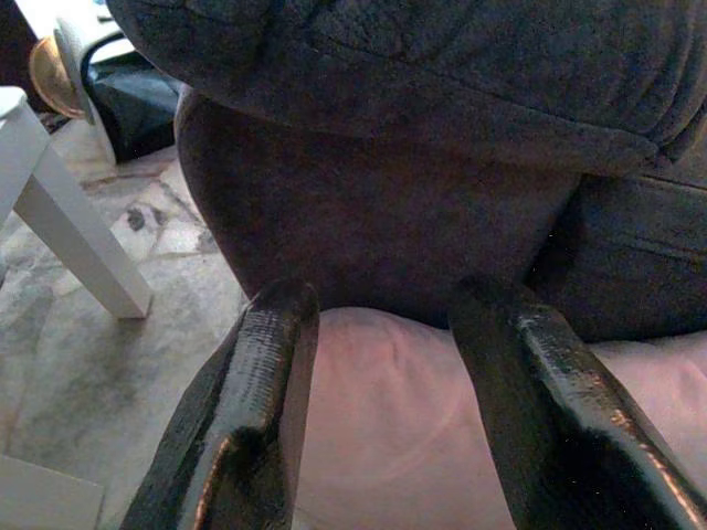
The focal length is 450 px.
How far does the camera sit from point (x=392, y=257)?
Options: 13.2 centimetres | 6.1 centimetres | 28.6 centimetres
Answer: 28.6 centimetres
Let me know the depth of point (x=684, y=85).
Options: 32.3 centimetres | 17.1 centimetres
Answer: 17.1 centimetres
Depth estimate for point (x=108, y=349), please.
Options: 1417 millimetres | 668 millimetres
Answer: 668 millimetres
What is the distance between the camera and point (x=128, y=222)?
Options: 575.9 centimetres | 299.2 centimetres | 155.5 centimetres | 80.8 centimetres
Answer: 80.8 centimetres
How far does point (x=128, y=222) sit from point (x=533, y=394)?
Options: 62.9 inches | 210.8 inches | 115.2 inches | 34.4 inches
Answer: 34.4 inches
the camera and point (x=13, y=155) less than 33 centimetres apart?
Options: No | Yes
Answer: No
